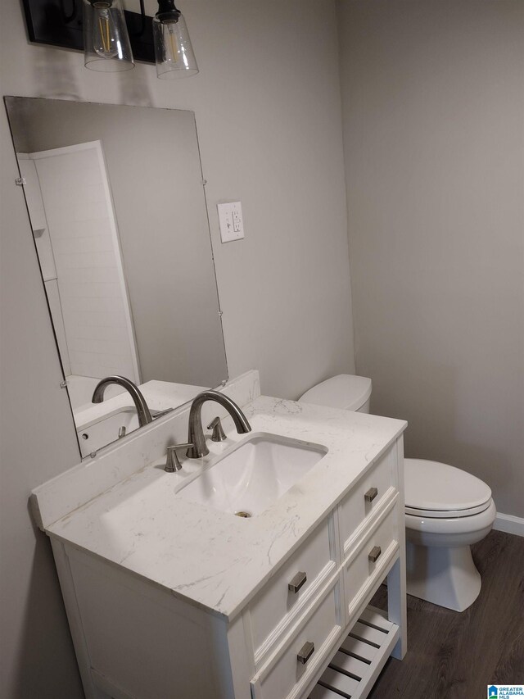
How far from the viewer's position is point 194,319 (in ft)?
5.41

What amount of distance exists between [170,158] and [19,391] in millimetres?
765

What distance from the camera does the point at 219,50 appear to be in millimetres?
1644

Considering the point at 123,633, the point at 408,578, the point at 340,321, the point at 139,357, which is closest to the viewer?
the point at 123,633

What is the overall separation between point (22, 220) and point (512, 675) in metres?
1.87

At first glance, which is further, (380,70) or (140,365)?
(380,70)

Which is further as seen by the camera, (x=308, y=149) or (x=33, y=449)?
(x=308, y=149)

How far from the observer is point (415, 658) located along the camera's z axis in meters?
1.79

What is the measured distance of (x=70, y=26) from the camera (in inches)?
47.0

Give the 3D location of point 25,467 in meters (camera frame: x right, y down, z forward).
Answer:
(-0.51, 0.25, 1.18)

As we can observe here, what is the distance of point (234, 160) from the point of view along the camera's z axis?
5.74 feet

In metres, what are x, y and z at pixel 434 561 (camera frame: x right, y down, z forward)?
(0.62, 0.77, 1.98)

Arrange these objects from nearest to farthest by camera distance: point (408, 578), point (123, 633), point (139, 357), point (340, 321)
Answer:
point (123, 633) → point (139, 357) → point (408, 578) → point (340, 321)

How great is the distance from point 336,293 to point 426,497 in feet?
3.07

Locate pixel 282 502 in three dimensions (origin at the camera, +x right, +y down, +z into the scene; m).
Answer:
(0.05, 0.34, 1.23)

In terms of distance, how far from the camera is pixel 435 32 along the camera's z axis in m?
2.03

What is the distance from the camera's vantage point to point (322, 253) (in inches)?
89.2

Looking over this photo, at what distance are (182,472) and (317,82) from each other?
1.59 m

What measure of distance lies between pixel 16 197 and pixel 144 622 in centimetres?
91

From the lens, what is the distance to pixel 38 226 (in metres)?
1.17

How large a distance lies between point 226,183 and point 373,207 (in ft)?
2.83

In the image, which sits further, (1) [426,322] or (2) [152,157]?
(1) [426,322]

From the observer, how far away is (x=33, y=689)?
4.09ft
